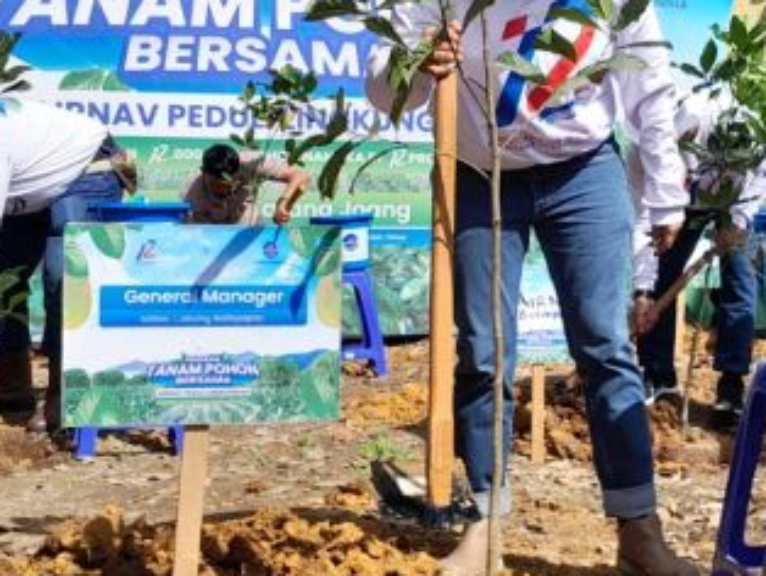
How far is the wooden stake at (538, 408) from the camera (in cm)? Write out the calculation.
Edges: (537, 365), (537, 463)
True size ≈ 40.3 cm
Size in pixels = 463 - 365 = 98 px
Focal length ≈ 1700 px
Distance = focal length × true size / size in pixels = 1700 × 40.3 / 98 = 699.1 cm
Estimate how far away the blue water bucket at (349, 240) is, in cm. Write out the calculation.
Edges: (308, 220), (372, 220)
True size ≈ 34.1 cm
Size in pixels = 372 - 308 = 64 px
Distance = focal length × true size / size in pixels = 1700 × 34.1 / 64 = 905.8 cm
